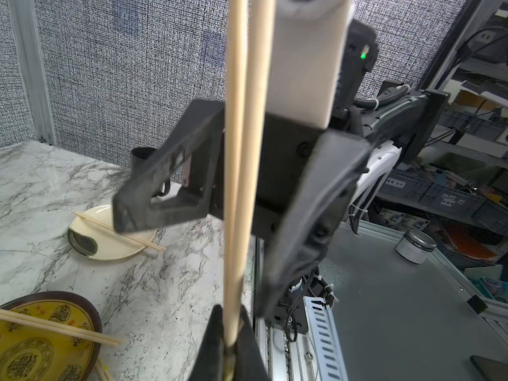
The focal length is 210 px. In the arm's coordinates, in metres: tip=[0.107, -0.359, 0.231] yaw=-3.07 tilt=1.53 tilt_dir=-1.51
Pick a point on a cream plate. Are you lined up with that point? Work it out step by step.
Cream plate: pixel (110, 247)
Where the gripper would land, going straight down: below the image
Gap right in the image ≈ -0.159 m
Gap up in the image ≈ 0.228 m
Image right, in the arm's axes = (cos(yaw), sin(yaw)) = (cos(-3.07), sin(-3.07)) = (-0.997, -0.072)
Image up, in the arm's axes = (-sin(yaw), cos(yaw)) = (0.072, -0.997)
Move = gap right × image right + gap up × image up = -0.159 × (-0.997, -0.072) + 0.228 × (0.072, -0.997) = (0.175, -0.216) m
New position = tip + move = (0.107, -0.359) + (0.175, -0.216) = (0.282, -0.575) m
Length of the move = √(0.175² + (-0.216)²) = 0.278 m
Lined up (within 0.02 m)? 0.278 ≥ 0.02, so no
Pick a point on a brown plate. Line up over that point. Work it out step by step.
Brown plate: pixel (10, 349)
Where the gripper would land, going straight down: below the image
Gap right in the image ≈ -0.195 m
Gap up in the image ≈ 0.069 m
Image right, in the arm's axes = (cos(yaw), sin(yaw)) = (cos(-3.07), sin(-3.07)) = (-0.997, -0.072)
Image up, in the arm's axes = (-sin(yaw), cos(yaw)) = (0.072, -0.997)
Move = gap right × image right + gap up × image up = -0.195 × (-0.997, -0.072) + 0.069 × (0.072, -0.997) = (0.199, -0.055) m
New position = tip + move = (0.107, -0.359) + (0.199, -0.055) = (0.306, -0.414) m
Length of the move = √(0.199² + (-0.055)²) = 0.206 m
Lined up to begin with (within 0.02 m)? 0.206 ≥ 0.02, so no
